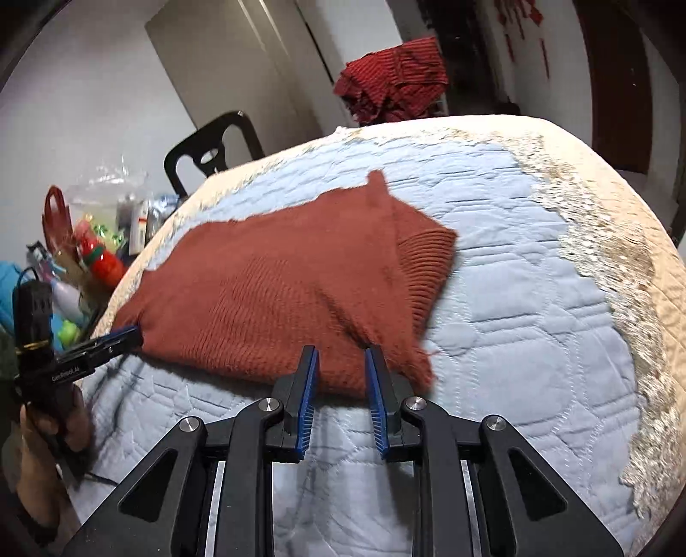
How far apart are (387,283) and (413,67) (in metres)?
1.023

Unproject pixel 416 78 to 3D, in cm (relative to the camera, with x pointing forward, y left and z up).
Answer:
(72.9, -28.1, 78.6)

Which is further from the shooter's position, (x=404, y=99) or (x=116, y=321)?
(x=404, y=99)

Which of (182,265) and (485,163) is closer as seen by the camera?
(485,163)

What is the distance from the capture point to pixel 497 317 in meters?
0.129

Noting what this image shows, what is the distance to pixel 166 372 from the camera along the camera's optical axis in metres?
0.189

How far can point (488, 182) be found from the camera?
0.213 m

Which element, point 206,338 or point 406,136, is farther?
point 406,136

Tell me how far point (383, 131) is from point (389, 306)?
15.98 inches

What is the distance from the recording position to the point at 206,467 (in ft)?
0.190

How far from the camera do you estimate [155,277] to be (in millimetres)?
287

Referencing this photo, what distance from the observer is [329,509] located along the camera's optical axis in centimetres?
9.2

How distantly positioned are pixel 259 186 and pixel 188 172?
739 mm

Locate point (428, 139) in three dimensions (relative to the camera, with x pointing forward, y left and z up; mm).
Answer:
(330, -129, 219)

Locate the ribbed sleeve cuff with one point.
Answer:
(425, 265)

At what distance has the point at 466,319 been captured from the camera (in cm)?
13.7

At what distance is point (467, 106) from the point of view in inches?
93.31

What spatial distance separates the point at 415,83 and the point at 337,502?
3.683 ft
